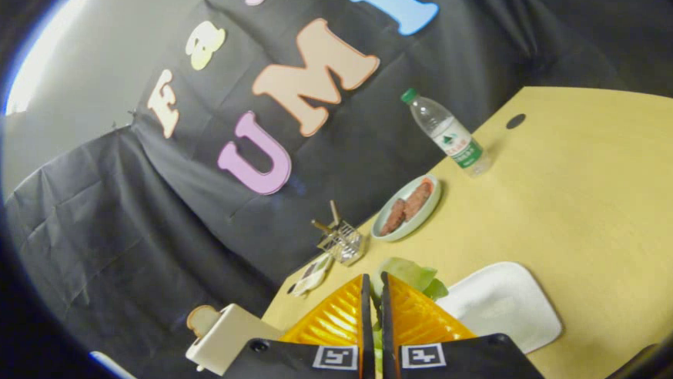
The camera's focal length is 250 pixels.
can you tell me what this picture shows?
a tilted view of a gripper with orange fingers over a yellowish table holding a bottle, a dish of food, a white tray and a toaster, with big colorful letters on a black cloth behind.
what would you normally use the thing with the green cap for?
it's a bottle, normally used for holding water or another drink.
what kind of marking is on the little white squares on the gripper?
they have blocky black and white patterns, like printed tracking markers.
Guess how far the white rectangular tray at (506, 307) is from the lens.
It's 184 millimetres away.
